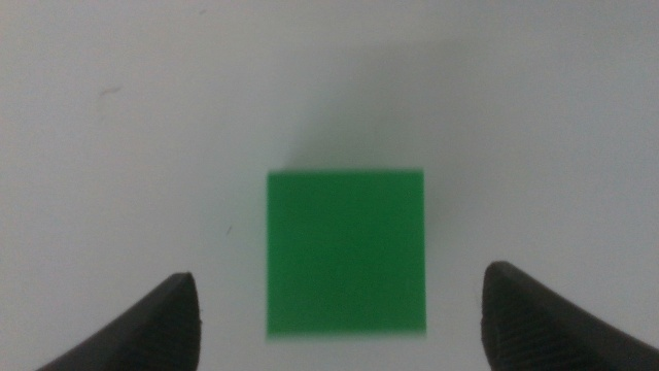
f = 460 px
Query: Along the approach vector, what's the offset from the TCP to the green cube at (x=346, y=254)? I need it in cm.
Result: 3.3
